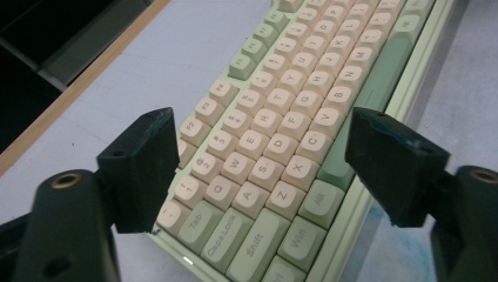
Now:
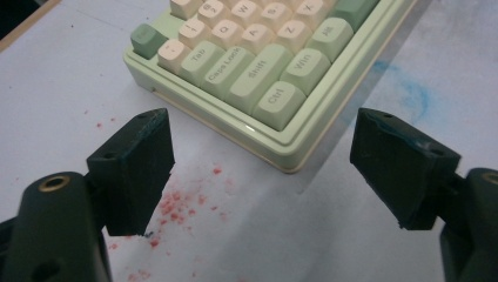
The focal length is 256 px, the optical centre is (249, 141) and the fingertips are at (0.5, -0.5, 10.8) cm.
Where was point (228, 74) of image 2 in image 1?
[227, 248]
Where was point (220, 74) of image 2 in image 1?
[218, 248]
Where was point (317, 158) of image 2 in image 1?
out of view
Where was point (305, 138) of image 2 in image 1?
out of view
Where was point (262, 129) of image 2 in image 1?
out of view
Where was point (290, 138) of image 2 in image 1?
out of view
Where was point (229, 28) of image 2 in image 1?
[224, 187]
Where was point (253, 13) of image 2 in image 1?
[244, 168]
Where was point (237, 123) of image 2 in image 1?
out of view
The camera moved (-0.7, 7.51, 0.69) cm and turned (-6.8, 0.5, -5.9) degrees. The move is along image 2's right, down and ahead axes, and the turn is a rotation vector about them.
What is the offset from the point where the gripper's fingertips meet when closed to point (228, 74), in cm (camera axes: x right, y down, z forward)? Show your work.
Same point in image 1: (227, 248)
Lens distortion: small
With the camera's turn undone = (227, 248) rotated by (6.8, -0.5, 5.9) degrees = (217, 211)
Parallax in y = 211 - 74 = 137 px
Pixels from centre = 211 - 141 = 70 px
Depth = (focal length * move down - pixels from centre * move ahead) / parallax = (256 * 7.51 - 70 * 0.69) / 137 = (1922.56 - 48.3) / 137 = 1874.26 / 137 = 13.7 cm
Right of the camera = (x - centre x) * depth / focal length = (228 - 249) * 13.7 / 256 = -1.1 cm
Down from the camera = (y - centre y) * depth / focal length = (74 - 141) * 13.7 / 256 = -3.6 cm
From the fingertips = (right, down, depth) - fingertips = (-1.1, -3.6, 13.7) - (0.5, -0.5, 10.8) = (-1.6, -3.1, 2.9) cm
Between the fingers? no
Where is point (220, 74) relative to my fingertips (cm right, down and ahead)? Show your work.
Same point in image 1: (218, 248)
Lens distortion: small
With the camera's turn undone = (218, 248) rotated by (6.8, -0.5, 5.9) degrees = (208, 210)
Parallax in y = 210 - 74 = 136 px
Pixels from centre = 210 - 141 = 69 px
Depth = (focal length * move down - pixels from centre * move ahead) / parallax = (256 * 7.51 - 69 * 0.69) / 136 = (1922.56 - 47.61) / 136 = 1874.95 / 136 = 13.8 cm
Right of the camera = (x - centre x) * depth / focal length = (220 - 249) * 13.8 / 256 = -1.6 cm
Down from the camera = (y - centre y) * depth / focal length = (74 - 141) * 13.8 / 256 = -3.6 cm
From the fingertips = (right, down, depth) - fingertips = (-1.6, -3.6, 13.8) - (0.5, -0.5, 10.8) = (-2.1, -3.1, 3.0) cm
Between the fingers? no
